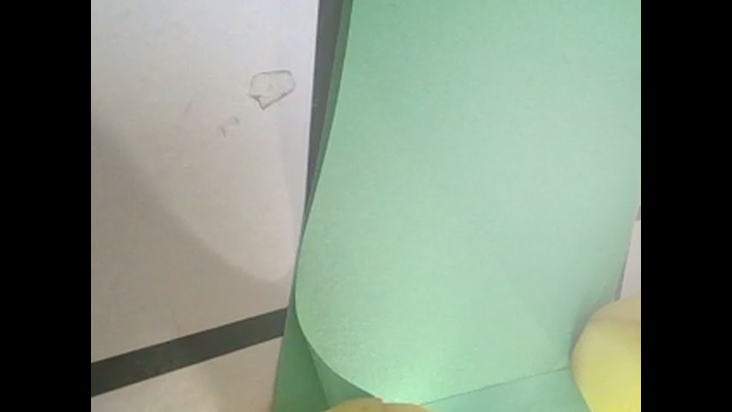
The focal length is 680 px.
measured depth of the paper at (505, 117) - 0.112 meters
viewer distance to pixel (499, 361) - 0.130 meters
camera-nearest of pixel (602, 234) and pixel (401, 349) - pixel (401, 349)
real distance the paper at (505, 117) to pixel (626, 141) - 0.047 meters
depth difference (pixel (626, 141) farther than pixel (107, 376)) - 0.073 meters
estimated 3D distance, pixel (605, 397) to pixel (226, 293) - 0.098 meters
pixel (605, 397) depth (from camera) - 0.145 meters
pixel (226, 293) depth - 0.080 meters
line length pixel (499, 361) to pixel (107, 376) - 0.079 meters
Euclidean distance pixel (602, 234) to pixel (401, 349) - 0.063 meters
